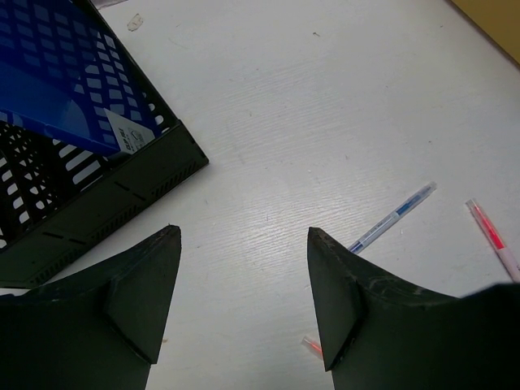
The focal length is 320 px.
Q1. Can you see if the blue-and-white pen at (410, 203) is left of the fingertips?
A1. No.

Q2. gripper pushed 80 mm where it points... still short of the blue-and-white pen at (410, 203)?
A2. Yes.

